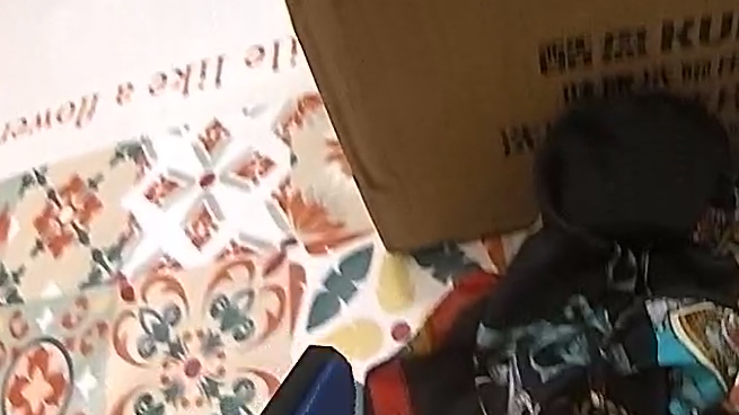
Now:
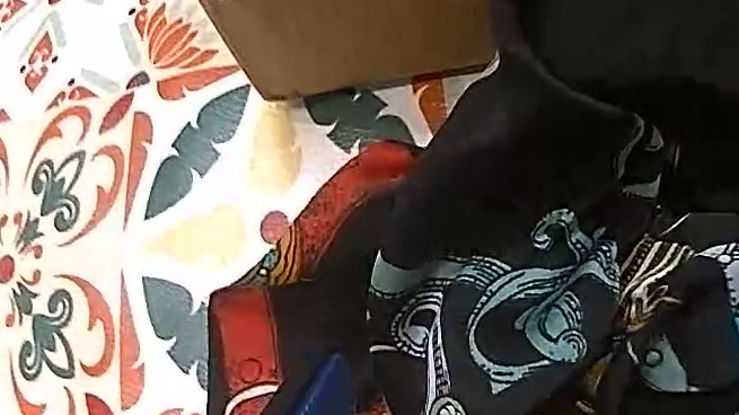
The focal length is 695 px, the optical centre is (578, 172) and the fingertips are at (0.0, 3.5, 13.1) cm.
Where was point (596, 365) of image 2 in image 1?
[593, 368]
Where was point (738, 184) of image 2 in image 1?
[680, 280]
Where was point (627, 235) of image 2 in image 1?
[616, 307]
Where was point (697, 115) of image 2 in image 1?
[653, 242]
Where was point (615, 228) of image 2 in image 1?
[609, 306]
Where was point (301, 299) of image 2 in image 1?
[427, 371]
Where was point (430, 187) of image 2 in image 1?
[509, 292]
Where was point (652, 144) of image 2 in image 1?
[628, 260]
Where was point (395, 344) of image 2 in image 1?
[490, 376]
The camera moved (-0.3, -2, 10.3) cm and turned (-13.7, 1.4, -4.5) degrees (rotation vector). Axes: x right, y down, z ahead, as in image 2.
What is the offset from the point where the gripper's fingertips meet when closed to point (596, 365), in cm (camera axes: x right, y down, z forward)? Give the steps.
In image 1: (593, 368)
Lens distortion: small
Corrected for the turn = (593, 368) rotated by (13.7, -1.4, 4.5) degrees = (567, 197)
Shift in y = 197 - 365 = -168 px
Pixels from centre = 197 - 172 = 25 px
Depth = (focal length * move down - pixels from centre * move ahead) / shift = (695 * (-2) - 25 * 10.3) / (-168) = (-1390 - 257.5) / (-168) = -1647.5 / (-168) = 9.8 cm
Right of the camera = (x - centre x) * depth / focal length = (596 - 578) * 9.8 / 695 = 0.3 cm
Down from the camera = (y - centre y) * depth / focal length = (365 - 172) * 9.8 / 695 = 2.7 cm
From the fingertips = (right, down, depth) - fingertips = (0.3, 2.7, 9.8) - (0.0, 3.5, 13.1) = (0.3, -0.8, -3.3) cm
Between the fingers? maybe
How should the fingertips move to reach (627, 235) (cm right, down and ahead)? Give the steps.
In image 1: (616, 307)
Lens distortion: small
Corrected for the turn = (616, 307) rotated by (13.7, -1.4, 4.5) degrees = (594, 141)
Shift in y = 141 - 235 = -94 px
Pixels from centre = 141 - 172 = -31 px
Depth = (focal length * move down - pixels from centre * move ahead) / shift = (695 * (-2) - (-31) * 10.3) / (-94) = (-1390 - (-319.3)) / (-94) = -1070.7 / (-94) = 11.4 cm
Right of the camera = (x - centre x) * depth / focal length = (627 - 578) * 11.4 / 695 = 0.8 cm
Down from the camera = (y - centre y) * depth / focal length = (235 - 172) * 11.4 / 695 = 1.0 cm
From the fingertips = (right, down, depth) - fingertips = (0.8, 1.0, 11.4) - (0.0, 3.5, 13.1) = (0.8, -2.5, -1.7) cm
Between the fingers? no
